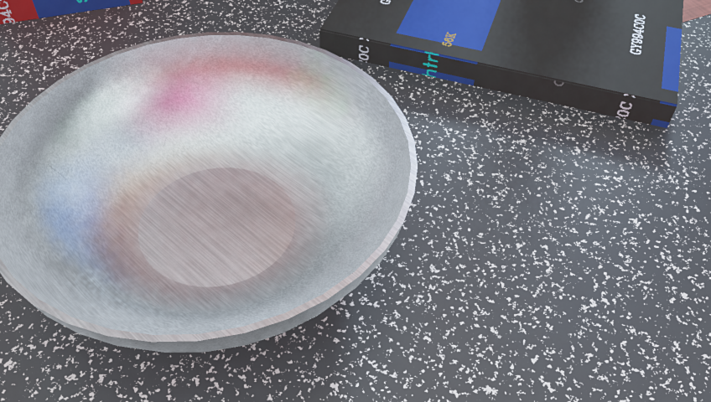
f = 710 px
> How far is the point at <329, 21> located from the bowl @ <202, 190>?
~15.2 centimetres
> Give me the range from the camera to the point at <427, 33>.
~45.2 centimetres
> How far off is the point at <403, 47> from the point at <381, 110>?
~9.6 centimetres
> Could you tell me how far apart the point at <59, 249> and the point at <346, 221> really are?
~13.6 centimetres
